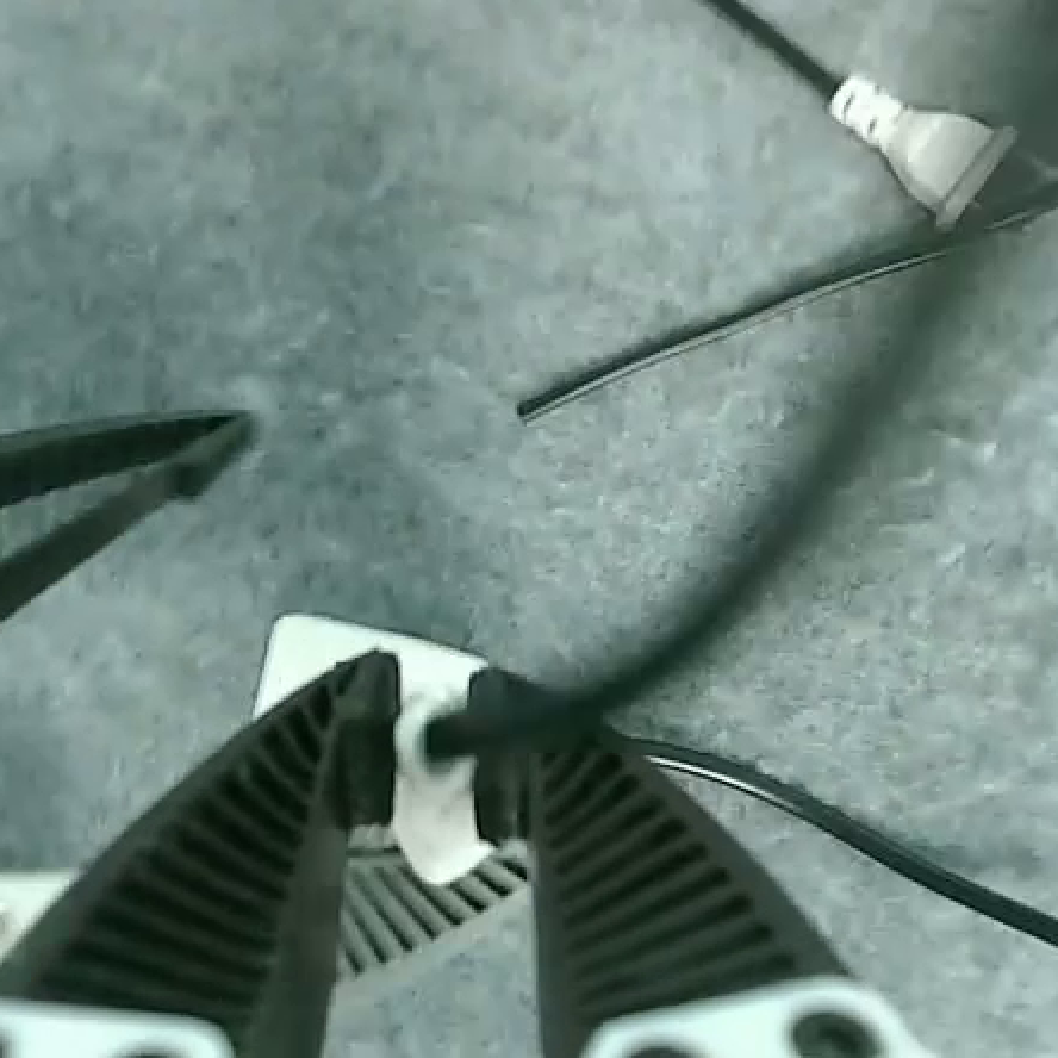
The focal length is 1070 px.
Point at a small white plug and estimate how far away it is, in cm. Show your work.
Position in the image: (942, 153)
Endpoints: (845, 83), (982, 183)
Size in pixels = sqrt((982 - 845)^2 + (183 - 83)^2) = 170 px
Physical size ≈ 3.9 cm
Distance = focal length * physical size / size in pixels = 1070 * 3.9 / 170 = 24.5 cm
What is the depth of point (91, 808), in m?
0.262
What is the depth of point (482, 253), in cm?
26.2
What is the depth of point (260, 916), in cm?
9.0
